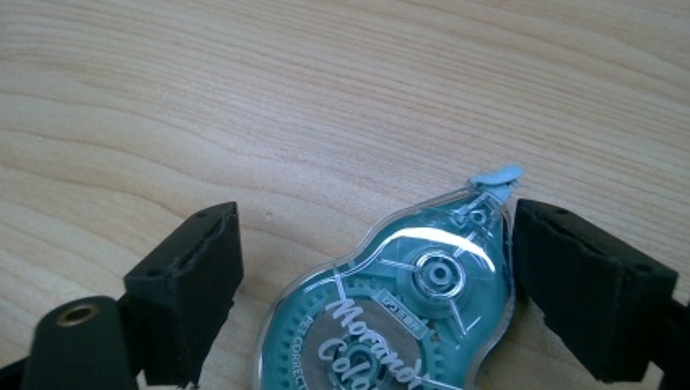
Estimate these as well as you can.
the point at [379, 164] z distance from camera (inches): 4.7
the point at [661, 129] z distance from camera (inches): 4.7
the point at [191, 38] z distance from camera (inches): 5.7
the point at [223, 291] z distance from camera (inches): 3.1
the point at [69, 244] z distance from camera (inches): 4.4
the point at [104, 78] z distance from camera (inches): 5.4
